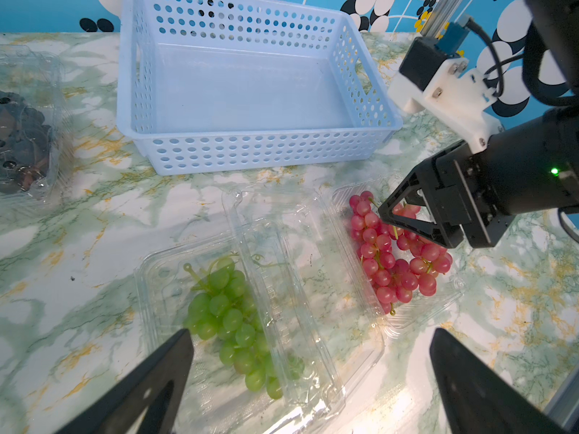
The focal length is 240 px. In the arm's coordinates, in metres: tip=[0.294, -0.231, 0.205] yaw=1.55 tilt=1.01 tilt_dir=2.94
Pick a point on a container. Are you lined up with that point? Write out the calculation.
Container: at (414, 312)
Where the gripper would land, going straight down: (258, 347)
Error right in the picture ≈ 0.204 m
Error up in the picture ≈ 0.039 m
Picture right, in the arm's axes = (cos(yaw), sin(yaw)) = (cos(1.55), sin(1.55)) = (0.021, 1.000)
Picture up, in the arm's axes = (-sin(yaw), cos(yaw)) = (-1.000, 0.021)
Move = error right × picture right + error up × picture up = 0.204 × (0.021, 1.000) + 0.039 × (-1.000, 0.021) = (-0.035, 0.205) m
Target = tip + move = (0.294, -0.231) + (-0.035, 0.205) = (0.259, -0.026) m
Length of the move = √((-0.035)² + 0.205²) = 0.208 m
Lined up (within 0.02 m)? 0.208 ≥ 0.02, so no
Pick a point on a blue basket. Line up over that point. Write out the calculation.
Blue basket: at (250, 83)
Where the gripper would land, going straight down: (258, 347)
Error right in the picture ≈ -0.048 m
Error up in the picture ≈ 0.366 m
Picture right, in the arm's axes = (cos(yaw), sin(yaw)) = (cos(1.55), sin(1.55)) = (0.021, 1.000)
Picture up, in the arm's axes = (-sin(yaw), cos(yaw)) = (-1.000, 0.021)
Move = error right × picture right + error up × picture up = -0.048 × (0.021, 1.000) + 0.366 × (-1.000, 0.021) = (-0.367, -0.040) m
Target = tip + move = (0.294, -0.231) + (-0.367, -0.040) = (-0.073, -0.271) m
Length of the move = √((-0.367)² + (-0.040)²) = 0.369 m
Lined up to begin with (within 0.02 m)? 0.369 ≥ 0.02, so no
